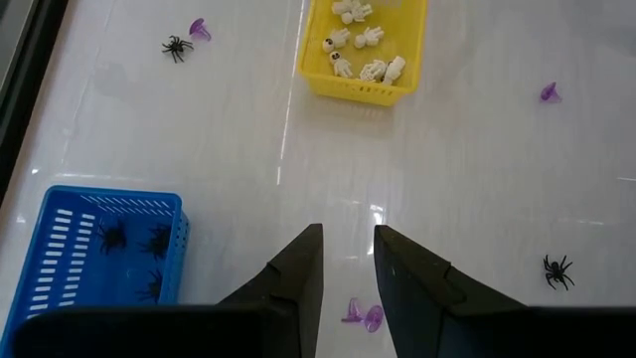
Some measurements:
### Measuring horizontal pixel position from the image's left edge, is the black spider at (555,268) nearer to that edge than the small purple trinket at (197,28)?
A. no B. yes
A

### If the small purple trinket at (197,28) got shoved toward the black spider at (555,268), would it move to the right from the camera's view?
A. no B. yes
B

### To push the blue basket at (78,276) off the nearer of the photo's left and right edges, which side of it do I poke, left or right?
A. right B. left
A

